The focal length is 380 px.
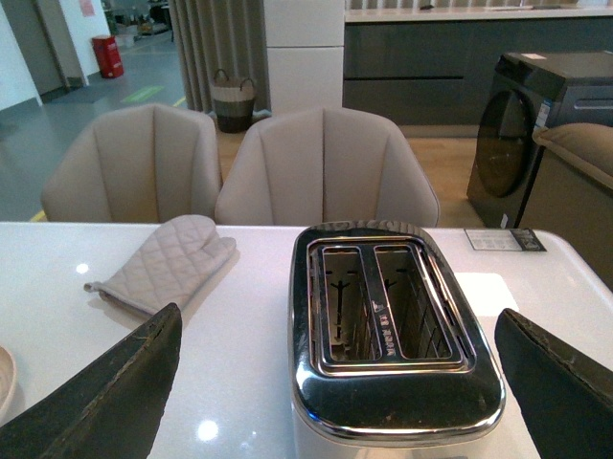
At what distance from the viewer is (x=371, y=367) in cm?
27.2

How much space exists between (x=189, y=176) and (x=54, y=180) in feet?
1.093

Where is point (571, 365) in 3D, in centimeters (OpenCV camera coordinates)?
(5.3, 2.7, 7.6)

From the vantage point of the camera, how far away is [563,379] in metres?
0.076

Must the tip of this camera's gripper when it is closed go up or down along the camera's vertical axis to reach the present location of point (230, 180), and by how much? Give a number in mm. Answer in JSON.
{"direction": "up", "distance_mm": 142}

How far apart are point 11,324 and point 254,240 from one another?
1.332ft

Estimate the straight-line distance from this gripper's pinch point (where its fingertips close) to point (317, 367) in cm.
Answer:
19.0

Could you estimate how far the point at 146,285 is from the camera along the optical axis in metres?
0.587

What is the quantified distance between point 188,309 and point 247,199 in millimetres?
333

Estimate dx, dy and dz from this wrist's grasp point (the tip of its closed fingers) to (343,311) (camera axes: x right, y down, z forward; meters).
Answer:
(0.034, 0.066, 0.336)

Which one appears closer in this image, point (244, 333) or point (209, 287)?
point (244, 333)

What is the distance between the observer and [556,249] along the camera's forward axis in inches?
27.98

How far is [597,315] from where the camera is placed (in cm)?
57.3

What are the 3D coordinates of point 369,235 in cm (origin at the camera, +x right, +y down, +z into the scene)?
(6.8, 0.2, 41.2)

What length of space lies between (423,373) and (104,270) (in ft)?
1.970

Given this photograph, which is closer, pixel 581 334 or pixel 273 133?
pixel 581 334

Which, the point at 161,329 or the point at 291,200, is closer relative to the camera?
the point at 161,329

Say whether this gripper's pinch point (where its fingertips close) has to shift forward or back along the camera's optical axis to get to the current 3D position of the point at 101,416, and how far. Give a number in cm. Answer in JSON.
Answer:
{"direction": "back", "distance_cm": 3.4}

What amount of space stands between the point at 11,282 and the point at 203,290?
33.7 centimetres

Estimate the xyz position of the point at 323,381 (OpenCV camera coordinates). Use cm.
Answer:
(1.2, 10.3, 26.5)

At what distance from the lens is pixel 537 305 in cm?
59.1

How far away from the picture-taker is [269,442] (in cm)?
41.5

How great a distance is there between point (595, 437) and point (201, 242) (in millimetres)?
678

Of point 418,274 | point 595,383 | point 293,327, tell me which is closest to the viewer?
point 595,383

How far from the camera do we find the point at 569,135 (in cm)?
139.5

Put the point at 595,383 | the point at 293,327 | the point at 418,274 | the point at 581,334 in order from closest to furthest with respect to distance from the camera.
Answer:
the point at 595,383
the point at 293,327
the point at 418,274
the point at 581,334

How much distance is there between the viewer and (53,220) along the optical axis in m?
0.939
